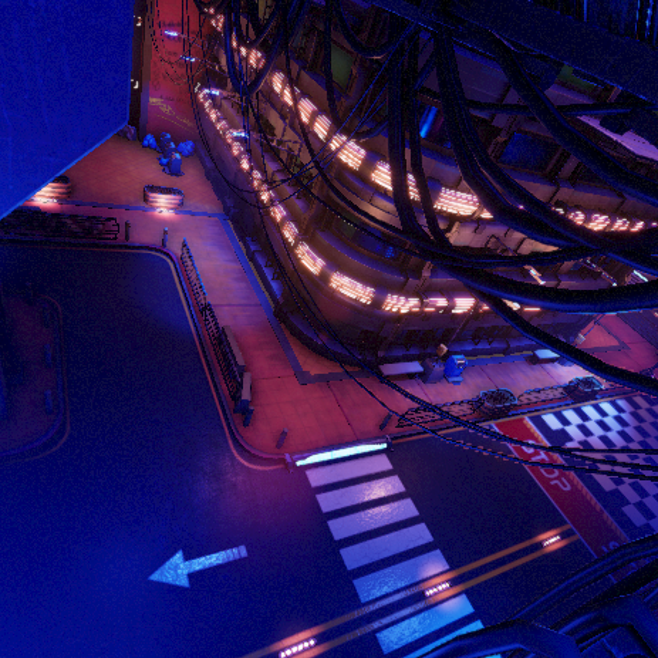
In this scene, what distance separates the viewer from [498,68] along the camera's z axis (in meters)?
14.6

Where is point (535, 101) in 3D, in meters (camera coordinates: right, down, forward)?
(1.75, -1.92, 4.03)

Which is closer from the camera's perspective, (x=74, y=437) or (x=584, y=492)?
(x=74, y=437)

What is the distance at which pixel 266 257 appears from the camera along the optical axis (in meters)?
25.7

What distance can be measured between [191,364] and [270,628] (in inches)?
415

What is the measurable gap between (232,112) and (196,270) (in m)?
12.0

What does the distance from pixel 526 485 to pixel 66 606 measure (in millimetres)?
18015

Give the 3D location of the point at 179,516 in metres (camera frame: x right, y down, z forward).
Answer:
(-4.76, 6.00, 14.08)

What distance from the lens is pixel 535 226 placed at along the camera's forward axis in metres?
4.25

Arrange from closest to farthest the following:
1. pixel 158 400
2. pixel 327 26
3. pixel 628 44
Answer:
1. pixel 628 44
2. pixel 327 26
3. pixel 158 400

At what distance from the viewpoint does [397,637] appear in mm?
13448

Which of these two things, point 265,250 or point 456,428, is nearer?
point 456,428

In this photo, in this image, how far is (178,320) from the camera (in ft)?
68.6

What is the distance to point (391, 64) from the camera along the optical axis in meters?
5.60

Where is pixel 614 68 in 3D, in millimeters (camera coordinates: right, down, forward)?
(1459, -1323, 2439)

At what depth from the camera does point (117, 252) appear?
76.4 feet

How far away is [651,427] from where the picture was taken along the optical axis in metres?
27.3

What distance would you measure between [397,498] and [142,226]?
19622mm

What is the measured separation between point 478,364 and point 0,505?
22.5 metres

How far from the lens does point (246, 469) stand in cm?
1615

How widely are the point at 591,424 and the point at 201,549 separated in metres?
22.2

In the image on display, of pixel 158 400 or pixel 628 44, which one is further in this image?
pixel 158 400

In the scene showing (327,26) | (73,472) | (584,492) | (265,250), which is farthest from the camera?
(265,250)
